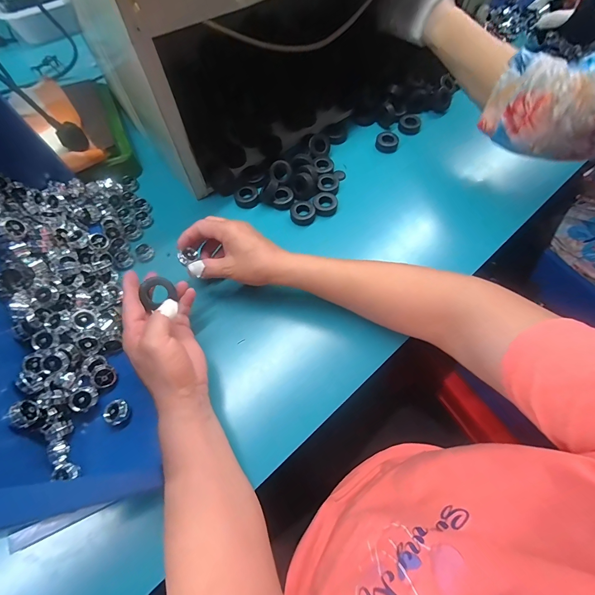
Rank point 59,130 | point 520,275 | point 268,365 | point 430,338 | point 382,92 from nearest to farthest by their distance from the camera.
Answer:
point 430,338, point 268,365, point 59,130, point 382,92, point 520,275

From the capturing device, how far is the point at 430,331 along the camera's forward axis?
1.094 feet

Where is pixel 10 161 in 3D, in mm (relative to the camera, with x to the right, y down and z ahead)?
(-373, -177, 412)

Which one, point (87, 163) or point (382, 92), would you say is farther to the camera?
point (382, 92)

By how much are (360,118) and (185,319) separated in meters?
0.487

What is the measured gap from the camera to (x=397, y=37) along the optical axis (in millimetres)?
542

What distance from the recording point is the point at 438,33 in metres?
0.502

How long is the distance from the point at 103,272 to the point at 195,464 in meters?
0.258

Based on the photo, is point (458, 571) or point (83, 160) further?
point (83, 160)

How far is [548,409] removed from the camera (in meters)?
0.235

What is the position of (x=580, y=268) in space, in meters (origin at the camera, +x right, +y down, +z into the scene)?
(0.573, -0.058, 0.641)

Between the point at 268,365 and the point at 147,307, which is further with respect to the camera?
the point at 268,365

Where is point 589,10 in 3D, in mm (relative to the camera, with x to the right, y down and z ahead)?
(593, -582, 642)

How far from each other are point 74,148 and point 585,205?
0.879m

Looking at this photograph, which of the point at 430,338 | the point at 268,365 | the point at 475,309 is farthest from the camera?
the point at 268,365

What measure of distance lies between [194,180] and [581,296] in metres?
0.764

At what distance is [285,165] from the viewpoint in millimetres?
492

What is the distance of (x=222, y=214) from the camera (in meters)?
0.494

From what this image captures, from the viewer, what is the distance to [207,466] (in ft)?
0.946

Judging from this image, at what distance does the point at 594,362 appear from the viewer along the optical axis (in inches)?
8.65

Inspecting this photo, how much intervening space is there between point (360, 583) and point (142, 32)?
1.741 ft

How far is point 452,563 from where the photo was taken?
215 millimetres

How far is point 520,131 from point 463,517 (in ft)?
1.535
